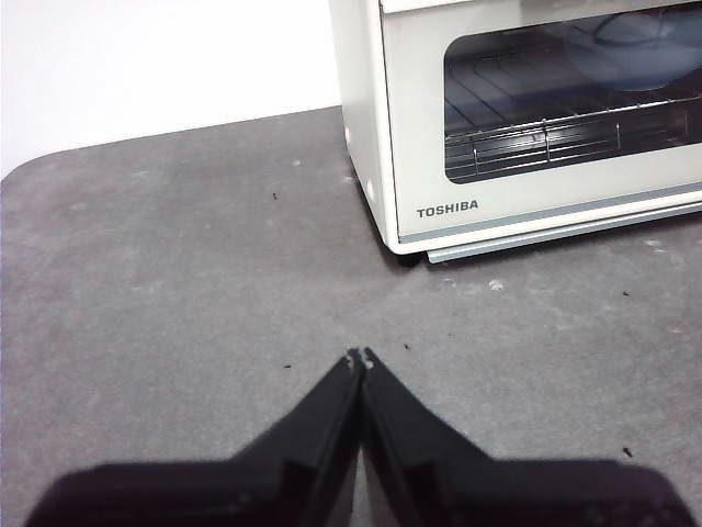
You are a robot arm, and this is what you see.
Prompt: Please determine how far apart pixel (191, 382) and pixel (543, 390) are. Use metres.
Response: 0.200

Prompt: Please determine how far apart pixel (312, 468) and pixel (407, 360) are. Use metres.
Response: 0.226

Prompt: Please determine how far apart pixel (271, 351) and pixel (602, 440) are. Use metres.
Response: 0.188

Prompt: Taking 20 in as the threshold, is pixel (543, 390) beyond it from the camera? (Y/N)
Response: N

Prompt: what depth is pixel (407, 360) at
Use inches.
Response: 11.5

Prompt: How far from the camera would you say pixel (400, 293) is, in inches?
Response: 13.6

